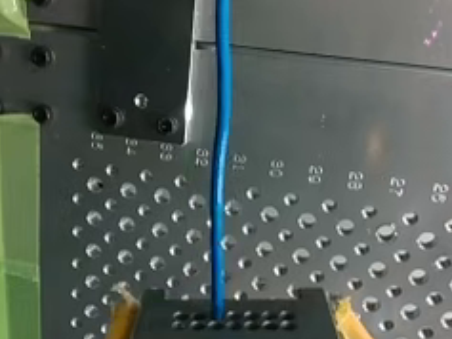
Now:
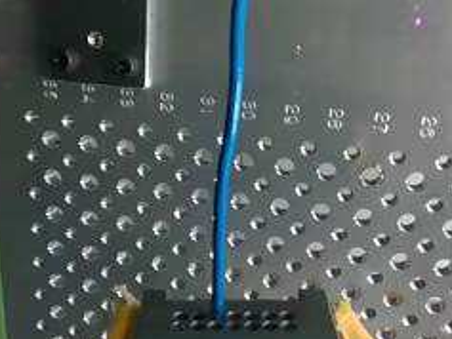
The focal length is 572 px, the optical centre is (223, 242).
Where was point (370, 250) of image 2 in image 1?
[383, 299]
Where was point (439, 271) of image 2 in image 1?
[446, 322]
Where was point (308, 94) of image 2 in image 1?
[330, 157]
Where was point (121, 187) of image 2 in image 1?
[155, 230]
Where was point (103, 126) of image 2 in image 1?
[143, 175]
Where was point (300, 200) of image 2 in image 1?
[319, 251]
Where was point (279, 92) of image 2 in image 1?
[304, 154]
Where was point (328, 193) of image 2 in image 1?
[346, 246]
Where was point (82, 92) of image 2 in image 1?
[126, 145]
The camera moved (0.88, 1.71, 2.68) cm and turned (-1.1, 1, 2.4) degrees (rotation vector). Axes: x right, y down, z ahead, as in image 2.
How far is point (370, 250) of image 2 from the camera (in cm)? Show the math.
In image 1: (383, 299)
Lens distortion: small
Without the rotation = (383, 299) rotated by (1.1, -1, -2.4) degrees = (374, 281)
Shift in y = 281 − 250 = 31 px
Pixels from centre = 281 − 242 = 39 px
Depth = (focal length × move down − pixels from centre × move ahead) / shift = (572 × 1.71 − 39 × 2.68) / 31 = (978.12 − 104.52) / 31 = 873.6 / 31 = 28.2 cm
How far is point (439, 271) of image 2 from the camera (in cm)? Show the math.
In image 1: (446, 322)
Lens distortion: small
Without the rotation = (446, 322) rotated by (1.1, -1, -2.4) degrees = (437, 301)
Shift in y = 301 − 271 = 30 px
Pixels from centre = 301 − 242 = 59 px
Depth = (focal length × move down − pixels from centre × move ahead) / shift = (572 × 1.71 − 59 × 2.68) / 30 = (978.12 − 158.12) / 30 = 820 / 30 = 27.3 cm
